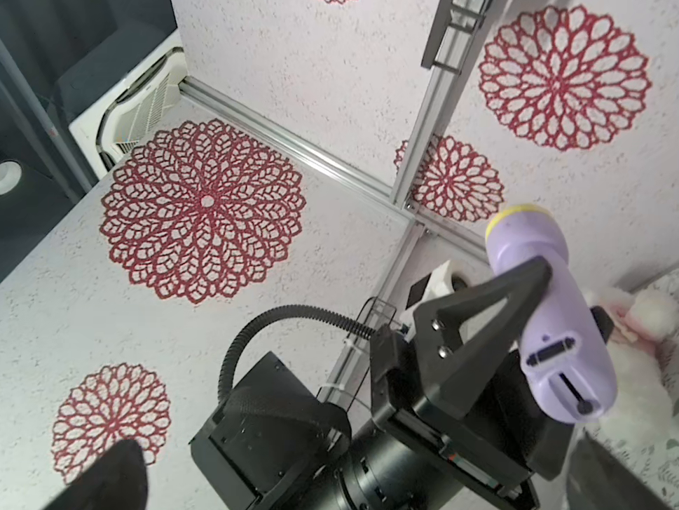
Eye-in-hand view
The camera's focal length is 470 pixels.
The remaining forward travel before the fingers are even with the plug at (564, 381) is 0.07 m.
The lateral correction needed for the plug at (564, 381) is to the right.
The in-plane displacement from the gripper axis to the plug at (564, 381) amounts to 0.08 m to the right and 0.05 m down.
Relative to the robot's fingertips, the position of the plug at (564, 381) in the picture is higher.
